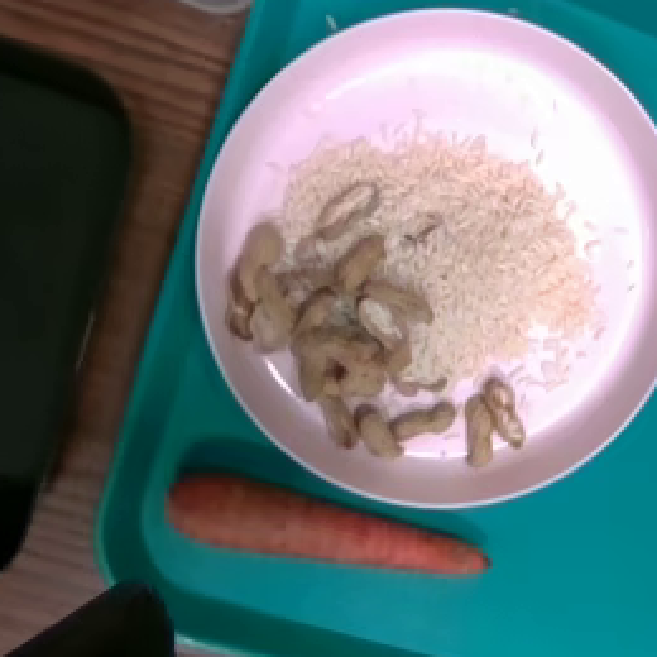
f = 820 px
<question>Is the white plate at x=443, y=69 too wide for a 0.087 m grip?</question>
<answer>Yes.</answer>
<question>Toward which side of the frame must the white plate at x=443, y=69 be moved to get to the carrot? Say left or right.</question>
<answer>left</answer>
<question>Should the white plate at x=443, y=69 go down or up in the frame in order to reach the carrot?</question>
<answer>down</answer>
